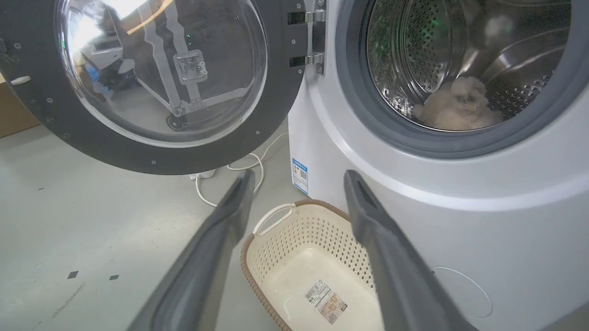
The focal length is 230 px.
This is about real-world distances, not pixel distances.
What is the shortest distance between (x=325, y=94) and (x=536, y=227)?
15.86 inches

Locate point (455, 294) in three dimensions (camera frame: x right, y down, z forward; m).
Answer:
(0.308, 0.248, 0.412)

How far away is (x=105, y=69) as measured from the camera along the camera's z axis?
0.315 m

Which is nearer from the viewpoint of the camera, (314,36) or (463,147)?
(463,147)

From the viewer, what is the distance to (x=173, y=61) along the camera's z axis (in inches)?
13.49

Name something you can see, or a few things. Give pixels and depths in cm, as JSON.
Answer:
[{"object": "door", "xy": [275, 92], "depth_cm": 44.0}]

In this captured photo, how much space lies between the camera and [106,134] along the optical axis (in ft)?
1.173

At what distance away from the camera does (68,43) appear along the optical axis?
28.5 centimetres

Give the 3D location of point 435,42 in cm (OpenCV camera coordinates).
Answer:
(38.7, -33.1, 59.5)

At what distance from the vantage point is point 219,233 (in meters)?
0.074

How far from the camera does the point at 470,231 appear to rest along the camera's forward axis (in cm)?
34.2

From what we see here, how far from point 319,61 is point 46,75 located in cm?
43.4

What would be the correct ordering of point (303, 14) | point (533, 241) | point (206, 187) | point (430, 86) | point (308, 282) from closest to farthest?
point (533, 241) < point (303, 14) < point (308, 282) < point (430, 86) < point (206, 187)

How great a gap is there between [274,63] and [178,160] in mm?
262

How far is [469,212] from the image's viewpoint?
33.2 centimetres

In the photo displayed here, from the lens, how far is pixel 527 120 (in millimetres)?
252

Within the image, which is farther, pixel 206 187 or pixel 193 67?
pixel 206 187

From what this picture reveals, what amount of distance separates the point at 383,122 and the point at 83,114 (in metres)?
0.496
